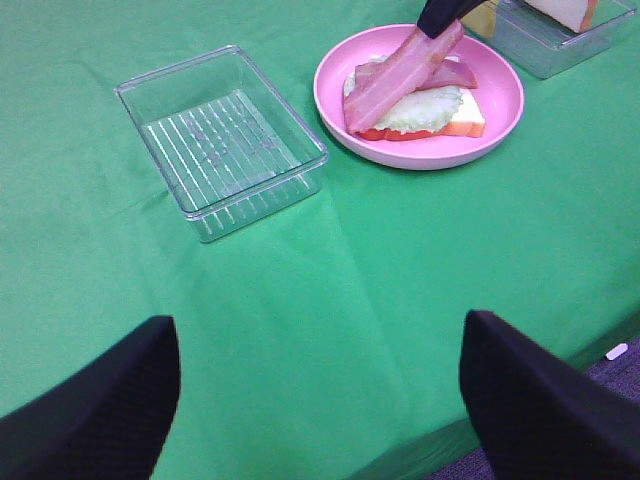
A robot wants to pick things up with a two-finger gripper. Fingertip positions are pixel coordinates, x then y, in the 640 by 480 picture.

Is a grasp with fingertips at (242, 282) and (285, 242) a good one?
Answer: No

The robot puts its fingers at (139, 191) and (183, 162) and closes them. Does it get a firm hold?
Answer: Yes

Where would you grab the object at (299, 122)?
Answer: [[260, 128], [294, 104]]

